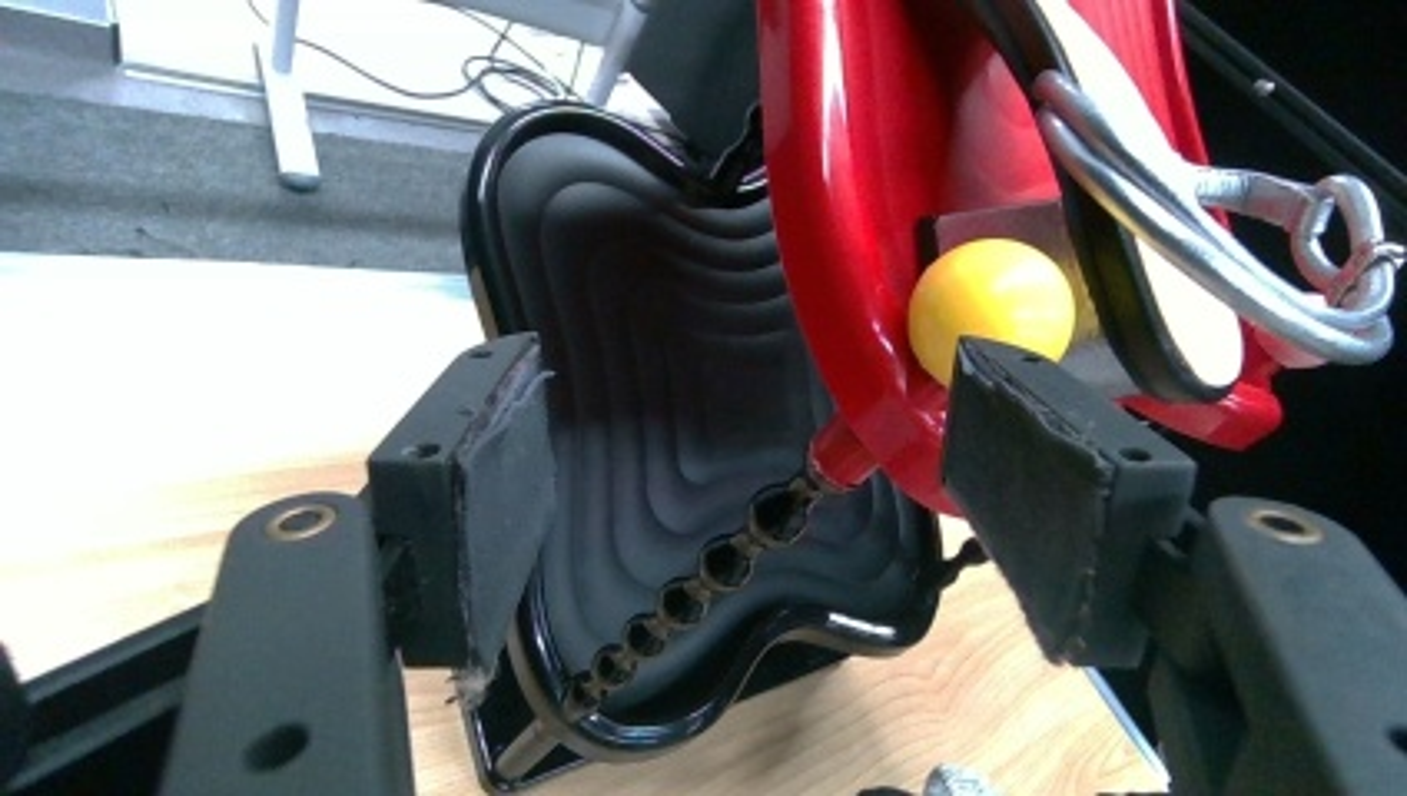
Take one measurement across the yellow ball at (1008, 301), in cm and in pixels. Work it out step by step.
Physical span: about 3.0 cm
Edge pixels: (909, 322), (1069, 289)
Span in pixels = sqrt((1069 - 909)^2 + (322 - 289)^2) = 163 px
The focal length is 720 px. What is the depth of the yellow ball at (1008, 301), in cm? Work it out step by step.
Distance = focal length * physical span / span in pixels = 720 * 3.0 / 163 = 13.3 cm
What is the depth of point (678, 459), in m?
0.36
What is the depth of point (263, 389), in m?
0.43
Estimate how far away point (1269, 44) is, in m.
0.99
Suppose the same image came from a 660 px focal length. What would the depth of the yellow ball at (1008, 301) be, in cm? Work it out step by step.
Distance = focal length * physical span / span in pixels = 660 * 3.0 / 163 = 12.1 cm
